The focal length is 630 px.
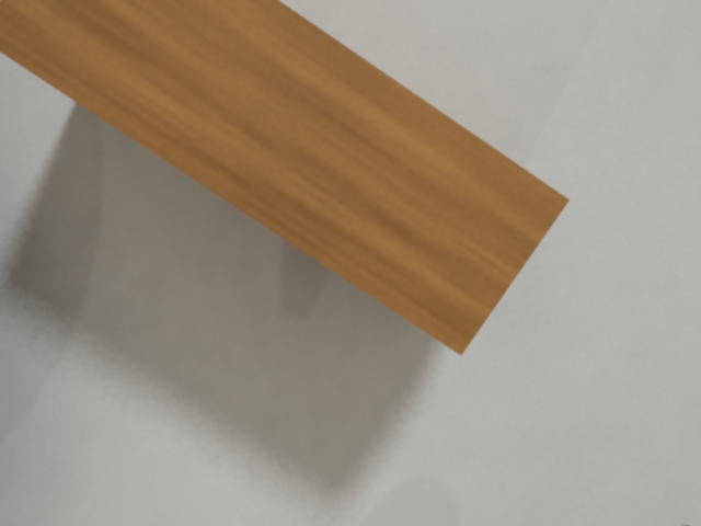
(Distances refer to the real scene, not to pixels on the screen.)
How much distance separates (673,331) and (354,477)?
0.06m

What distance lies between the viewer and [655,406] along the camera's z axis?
115mm

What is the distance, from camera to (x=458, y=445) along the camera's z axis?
0.12 metres

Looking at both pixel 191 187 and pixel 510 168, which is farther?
pixel 191 187

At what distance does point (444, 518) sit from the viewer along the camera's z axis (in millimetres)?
117

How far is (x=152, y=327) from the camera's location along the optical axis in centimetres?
11.3

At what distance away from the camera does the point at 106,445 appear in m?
0.12

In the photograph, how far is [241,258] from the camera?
112 millimetres

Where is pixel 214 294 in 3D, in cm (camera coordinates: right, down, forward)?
(-2.4, 0.6, 11.2)

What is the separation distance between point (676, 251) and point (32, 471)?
0.12 metres

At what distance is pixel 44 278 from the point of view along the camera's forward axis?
0.11 metres

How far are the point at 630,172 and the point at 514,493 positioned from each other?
6.2cm

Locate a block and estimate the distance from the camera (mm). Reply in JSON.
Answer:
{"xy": [301, 144], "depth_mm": 79}

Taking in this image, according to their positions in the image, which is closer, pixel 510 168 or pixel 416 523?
pixel 510 168

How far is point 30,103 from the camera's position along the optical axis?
10.9 centimetres

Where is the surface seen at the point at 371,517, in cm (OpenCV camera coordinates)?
(0.4, 4.7, 11.7)
